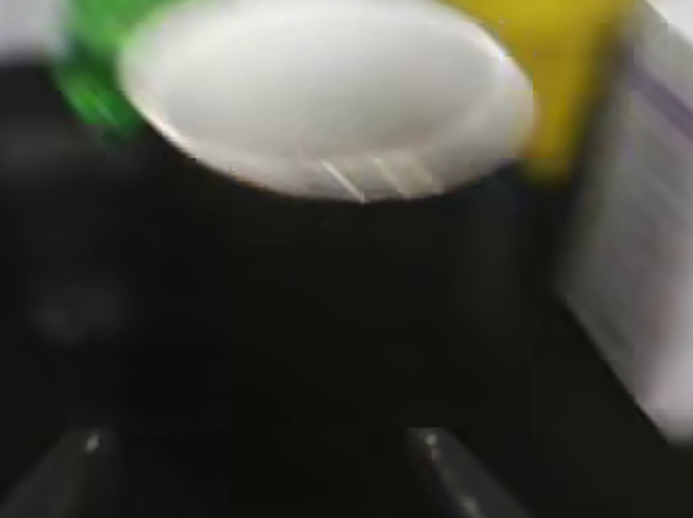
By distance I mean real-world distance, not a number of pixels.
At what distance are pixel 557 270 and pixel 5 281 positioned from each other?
0.506 feet

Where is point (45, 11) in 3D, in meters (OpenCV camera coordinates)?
(-0.112, -0.092, 0.375)

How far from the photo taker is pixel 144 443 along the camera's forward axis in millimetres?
238

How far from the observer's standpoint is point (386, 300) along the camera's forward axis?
0.285m

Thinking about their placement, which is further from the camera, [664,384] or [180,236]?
[180,236]

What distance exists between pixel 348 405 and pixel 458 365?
32 millimetres

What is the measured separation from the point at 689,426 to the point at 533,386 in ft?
0.116

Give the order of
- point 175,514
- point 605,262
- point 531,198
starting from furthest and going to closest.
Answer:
point 531,198 > point 605,262 > point 175,514

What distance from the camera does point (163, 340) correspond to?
0.265 metres

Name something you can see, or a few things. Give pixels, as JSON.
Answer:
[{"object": "black cup", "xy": [325, 238]}]

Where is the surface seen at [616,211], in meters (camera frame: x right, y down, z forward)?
(0.064, -0.012, 0.259)

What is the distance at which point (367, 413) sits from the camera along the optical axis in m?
0.251

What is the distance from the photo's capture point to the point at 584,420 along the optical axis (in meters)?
0.255

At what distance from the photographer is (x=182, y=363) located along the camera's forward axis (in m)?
0.259

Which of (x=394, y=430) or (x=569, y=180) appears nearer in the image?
(x=394, y=430)

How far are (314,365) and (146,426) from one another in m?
0.046

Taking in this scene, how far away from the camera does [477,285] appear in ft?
0.958

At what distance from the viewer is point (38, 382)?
25.1 cm
